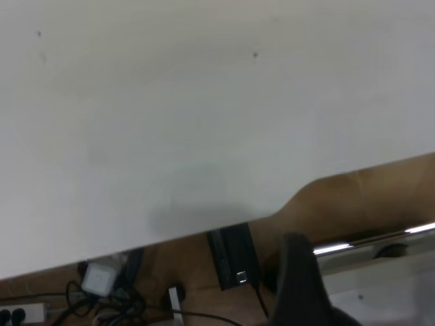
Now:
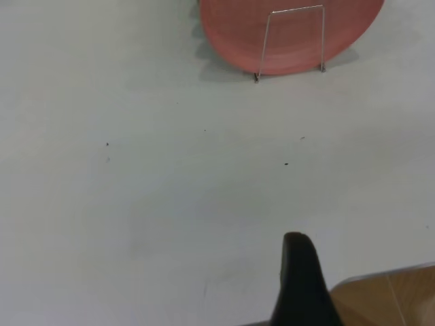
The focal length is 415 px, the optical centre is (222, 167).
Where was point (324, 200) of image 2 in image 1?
[296, 96]
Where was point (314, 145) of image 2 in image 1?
[287, 29]
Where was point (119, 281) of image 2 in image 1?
[81, 195]
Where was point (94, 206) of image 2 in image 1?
[37, 112]
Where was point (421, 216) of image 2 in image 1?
[395, 110]
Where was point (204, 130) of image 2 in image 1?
[157, 10]
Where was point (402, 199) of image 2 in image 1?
[378, 92]
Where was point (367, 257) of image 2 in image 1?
[336, 158]
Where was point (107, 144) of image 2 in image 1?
[39, 33]
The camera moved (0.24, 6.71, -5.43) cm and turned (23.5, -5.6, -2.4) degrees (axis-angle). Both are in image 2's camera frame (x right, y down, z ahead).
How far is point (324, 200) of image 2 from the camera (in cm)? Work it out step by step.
In image 1: (296, 96)
Lens distortion: small
Corrected for the turn = (296, 96) rotated by (-23.5, 5.6, 2.4) degrees = (340, 274)
Shift in y = 274 - 200 = 74 px
Pixels from centre = 274 - 167 = 107 px
Depth = (focal length * move down - pixels from centre * move ahead) / shift = (415 * 6.71 - 107 * (-5.43)) / 74 = (2784.65 - (-581.01)) / 74 = 3365.66 / 74 = 45.5 cm
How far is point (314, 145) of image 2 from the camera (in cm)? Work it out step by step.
In image 1: (287, 29)
Lens distortion: small
Corrected for the turn = (287, 29) rotated by (-23.5, 5.6, 2.4) degrees = (328, 207)
Shift in y = 207 - 145 = 62 px
Pixels from centre = 207 - 167 = 40 px
Depth = (focal length * move down - pixels from centre * move ahead) / shift = (415 * 6.71 - 40 * (-5.43)) / 62 = (2784.65 - (-217.2)) / 62 = 3001.85 / 62 = 48.4 cm
